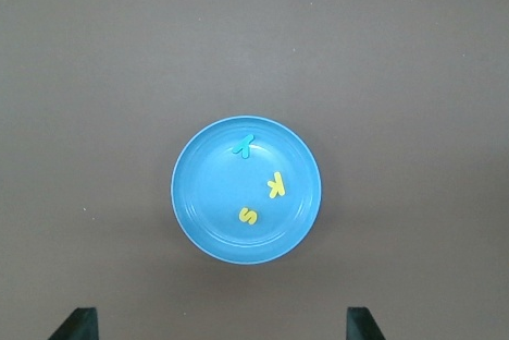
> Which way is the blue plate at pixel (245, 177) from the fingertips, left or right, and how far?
0.1 in right
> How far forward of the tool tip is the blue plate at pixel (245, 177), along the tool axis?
approximately 16.2 in
